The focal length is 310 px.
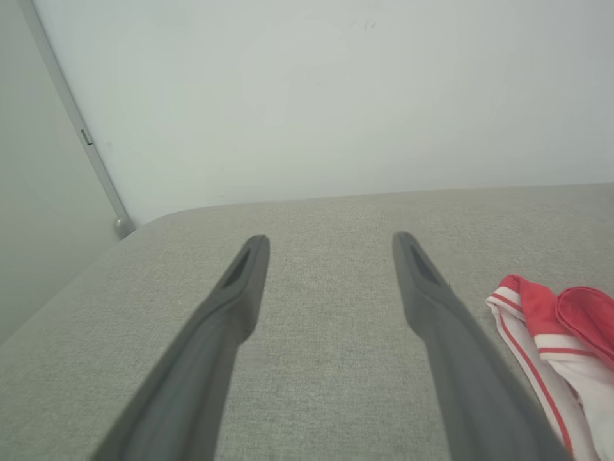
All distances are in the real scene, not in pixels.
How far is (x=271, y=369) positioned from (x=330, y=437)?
0.068 metres

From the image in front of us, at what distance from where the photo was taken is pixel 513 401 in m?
0.051

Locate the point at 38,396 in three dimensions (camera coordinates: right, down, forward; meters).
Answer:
(-0.218, 0.135, 0.273)

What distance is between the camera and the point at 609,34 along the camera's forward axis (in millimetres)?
467

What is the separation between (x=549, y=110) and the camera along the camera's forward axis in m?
0.551

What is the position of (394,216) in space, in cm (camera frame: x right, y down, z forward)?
(12.0, -2.0, 41.7)

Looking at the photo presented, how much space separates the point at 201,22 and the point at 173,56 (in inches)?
3.66

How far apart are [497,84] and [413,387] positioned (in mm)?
593

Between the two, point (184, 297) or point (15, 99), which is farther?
point (15, 99)

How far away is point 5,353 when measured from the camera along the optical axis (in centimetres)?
33.5

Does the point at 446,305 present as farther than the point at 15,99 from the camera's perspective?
No

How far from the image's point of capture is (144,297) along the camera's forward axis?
359 mm

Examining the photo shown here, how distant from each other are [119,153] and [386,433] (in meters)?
0.855

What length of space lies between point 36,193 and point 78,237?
131mm

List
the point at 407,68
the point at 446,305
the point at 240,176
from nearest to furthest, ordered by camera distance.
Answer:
the point at 446,305
the point at 407,68
the point at 240,176

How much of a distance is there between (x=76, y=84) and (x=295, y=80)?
500 millimetres

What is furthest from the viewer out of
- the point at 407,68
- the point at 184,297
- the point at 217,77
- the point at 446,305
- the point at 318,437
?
the point at 217,77

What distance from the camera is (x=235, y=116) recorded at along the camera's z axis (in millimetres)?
695

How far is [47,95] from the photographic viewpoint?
69.2cm

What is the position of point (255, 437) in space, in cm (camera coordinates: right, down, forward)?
(-3.3, 13.5, 21.1)

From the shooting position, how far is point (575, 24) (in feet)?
1.555

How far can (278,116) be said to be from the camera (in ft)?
2.212

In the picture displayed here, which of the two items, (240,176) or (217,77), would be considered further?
(240,176)
